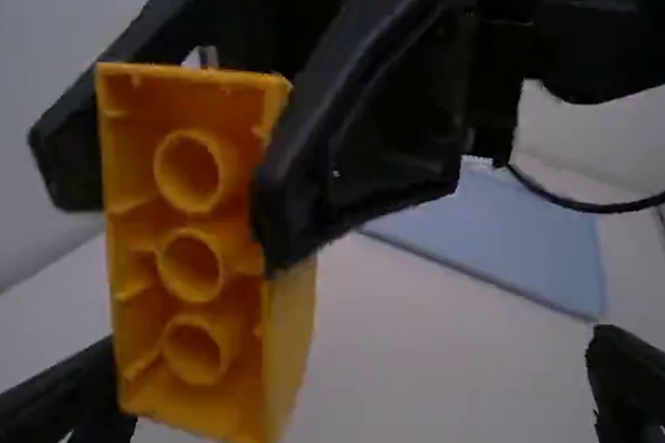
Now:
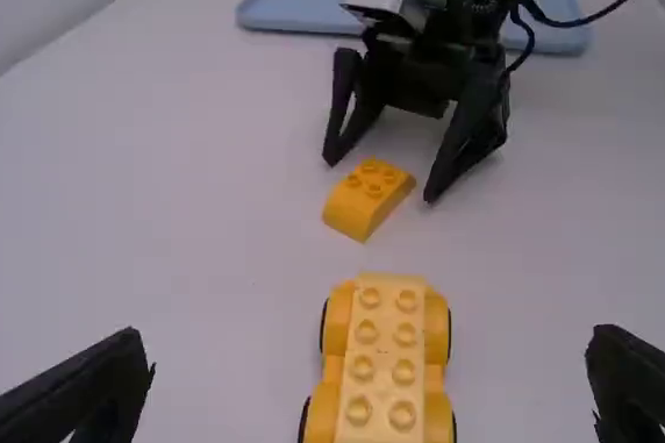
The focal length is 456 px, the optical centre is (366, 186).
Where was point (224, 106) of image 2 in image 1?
hidden
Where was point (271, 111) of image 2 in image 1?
[336, 314]
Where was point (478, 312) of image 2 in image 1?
out of view
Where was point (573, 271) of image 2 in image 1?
out of view
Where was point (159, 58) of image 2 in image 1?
hidden
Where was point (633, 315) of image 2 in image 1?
out of view
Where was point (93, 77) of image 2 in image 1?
hidden
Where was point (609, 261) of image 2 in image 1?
out of view
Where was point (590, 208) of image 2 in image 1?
out of view
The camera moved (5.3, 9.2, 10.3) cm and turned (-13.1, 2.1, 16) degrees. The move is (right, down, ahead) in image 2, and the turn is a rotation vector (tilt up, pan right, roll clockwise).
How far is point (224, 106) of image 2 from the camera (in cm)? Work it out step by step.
Same point in image 1: hidden, so can't triangulate
Depth: about 38.5 cm
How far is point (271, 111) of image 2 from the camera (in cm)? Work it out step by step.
Same point in image 1: (336, 314)
Lens distortion: small
With the camera's turn undone = (336, 314) rotated by (13.1, -2.1, -16) degrees = (342, 213)
Shift in y = 213 - 111 = 102 px
Pixels from centre = 213 - 186 = 27 px
Depth = (focal length * move down - pixels from centre * move ahead) / shift = (456 * 9.2 - 27 * 10.3) / 102 = (4195.2 - 278.1) / 102 = 3917.1 / 102 = 38.4 cm
